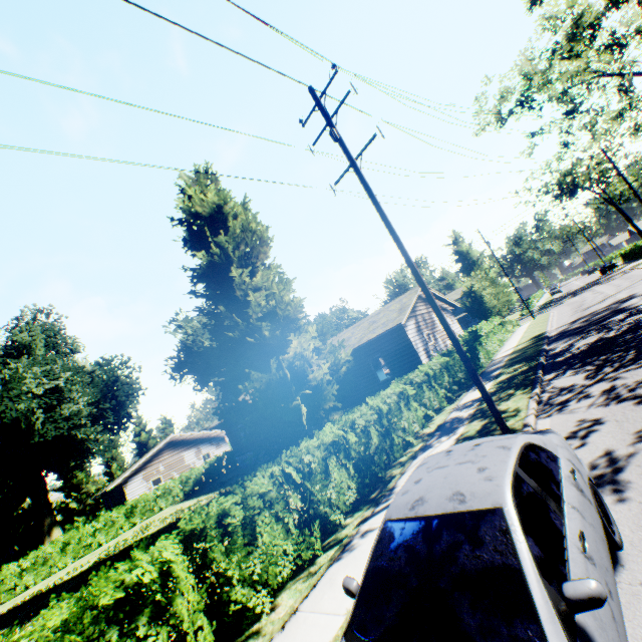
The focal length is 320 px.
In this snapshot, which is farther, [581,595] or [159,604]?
[159,604]

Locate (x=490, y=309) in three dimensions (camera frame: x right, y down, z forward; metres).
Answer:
(15.69, -1.07, 29.80)

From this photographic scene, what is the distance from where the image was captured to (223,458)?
32.3 meters

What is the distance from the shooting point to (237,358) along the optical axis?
18469 mm

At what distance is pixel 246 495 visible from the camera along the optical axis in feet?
20.2

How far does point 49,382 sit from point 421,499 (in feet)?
115

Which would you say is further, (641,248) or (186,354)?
(641,248)

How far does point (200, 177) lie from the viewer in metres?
22.0

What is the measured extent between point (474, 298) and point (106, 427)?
1727 inches

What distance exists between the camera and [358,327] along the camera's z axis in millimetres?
23656

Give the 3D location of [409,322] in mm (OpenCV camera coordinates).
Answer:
(5341, 91, 19312)

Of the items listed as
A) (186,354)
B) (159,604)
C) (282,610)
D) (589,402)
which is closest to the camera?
(159,604)

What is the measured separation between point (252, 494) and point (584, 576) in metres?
5.45

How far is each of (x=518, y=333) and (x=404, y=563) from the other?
31.2 metres

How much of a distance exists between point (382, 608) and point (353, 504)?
21.3 feet

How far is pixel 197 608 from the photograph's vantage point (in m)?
4.86

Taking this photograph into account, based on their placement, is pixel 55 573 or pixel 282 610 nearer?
pixel 282 610

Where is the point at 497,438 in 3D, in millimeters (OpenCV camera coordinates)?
(2177, 1457, 3969)

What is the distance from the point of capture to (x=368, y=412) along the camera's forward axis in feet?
32.3

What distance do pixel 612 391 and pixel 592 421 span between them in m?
1.70

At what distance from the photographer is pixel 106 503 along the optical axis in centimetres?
4072

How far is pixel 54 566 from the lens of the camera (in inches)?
840

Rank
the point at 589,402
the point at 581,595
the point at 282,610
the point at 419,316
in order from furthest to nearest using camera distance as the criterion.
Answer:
the point at 419,316 → the point at 589,402 → the point at 282,610 → the point at 581,595
